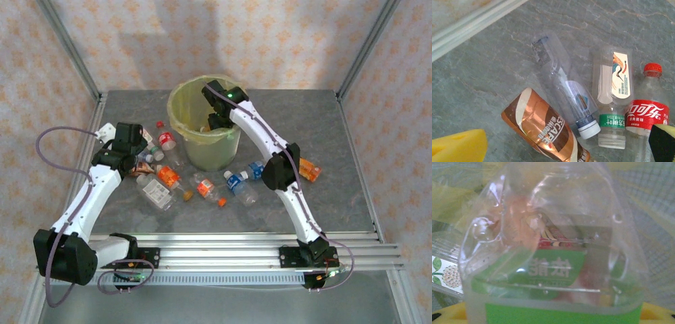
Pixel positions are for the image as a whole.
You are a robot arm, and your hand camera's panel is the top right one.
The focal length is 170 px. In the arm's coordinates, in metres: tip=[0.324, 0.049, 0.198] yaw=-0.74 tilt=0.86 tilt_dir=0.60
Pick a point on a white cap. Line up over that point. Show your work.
White cap: at (589, 130)
Spot straight below the gripper: (543, 135)
Error right in the picture ≈ 0.068 m
Error up in the picture ≈ 0.007 m
Picture right, in the arm's axes = (cos(yaw), sin(yaw)) = (cos(-0.74), sin(-0.74)) = (0.738, -0.674)
Picture up, in the arm's axes = (-sin(yaw), cos(yaw)) = (0.674, 0.738)
Move = error right · picture right + error up · picture up = 0.068 · (0.738, -0.674) + 0.007 · (0.674, 0.738) = (0.055, -0.041) m
Goal = tip + move = (0.324, 0.049) + (0.055, -0.041) = (0.379, 0.008) m
Length of the move = √(0.055² + (-0.041)²) = 0.069 m
Lined up already (within 0.02 m)? 0.069 ≥ 0.02, so no
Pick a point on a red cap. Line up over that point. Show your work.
Red cap: at (653, 68)
Spot straight below the gripper: (543, 135)
Error right in the picture ≈ 0.198 m
Error up in the picture ≈ 0.114 m
Picture right, in the arm's axes = (cos(yaw), sin(yaw)) = (cos(-0.74), sin(-0.74)) = (0.738, -0.674)
Picture up, in the arm's axes = (-sin(yaw), cos(yaw)) = (0.674, 0.738)
Move = error right · picture right + error up · picture up = 0.198 · (0.738, -0.674) + 0.114 · (0.674, 0.738) = (0.223, -0.049) m
Goal = tip + move = (0.324, 0.049) + (0.223, -0.049) = (0.547, 0.000) m
Length of the move = √(0.223² + (-0.049)²) = 0.228 m
Lined up already (within 0.02 m)? 0.228 ≥ 0.02, so no
